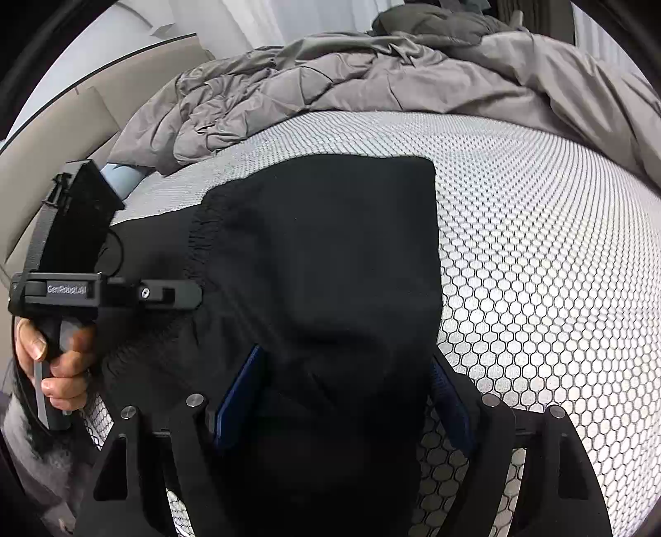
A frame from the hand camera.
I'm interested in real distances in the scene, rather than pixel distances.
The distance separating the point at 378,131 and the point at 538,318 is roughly 34.5 cm.
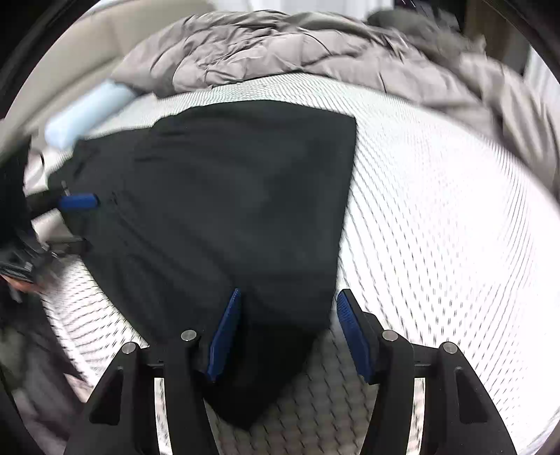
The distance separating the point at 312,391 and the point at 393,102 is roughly 49.2 cm.
